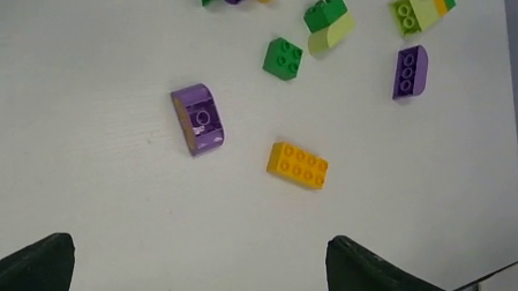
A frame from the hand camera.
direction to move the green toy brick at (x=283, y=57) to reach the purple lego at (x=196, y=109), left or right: left
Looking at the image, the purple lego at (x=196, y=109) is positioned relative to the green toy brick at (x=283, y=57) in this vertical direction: down.
